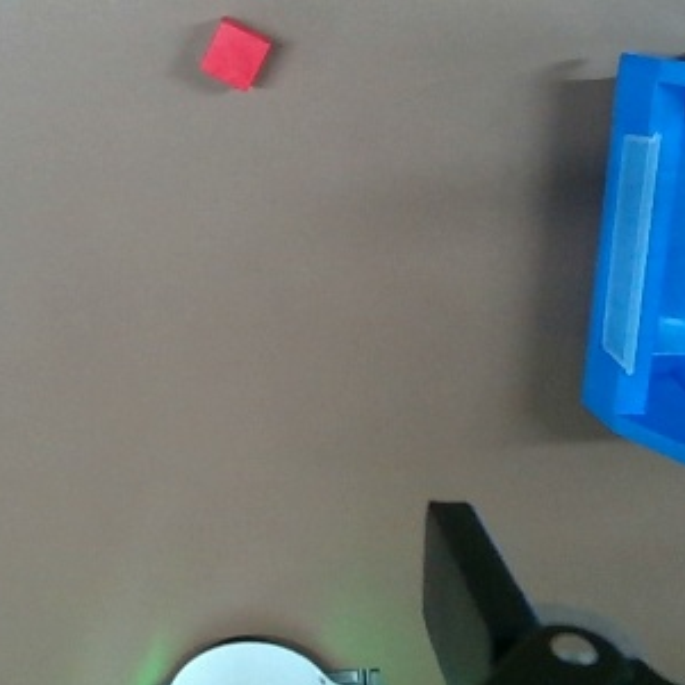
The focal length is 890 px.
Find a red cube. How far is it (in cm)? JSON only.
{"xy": [235, 58], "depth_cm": 56.2}
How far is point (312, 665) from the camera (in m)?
0.708
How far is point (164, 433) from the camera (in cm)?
65.8
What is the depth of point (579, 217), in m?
0.602
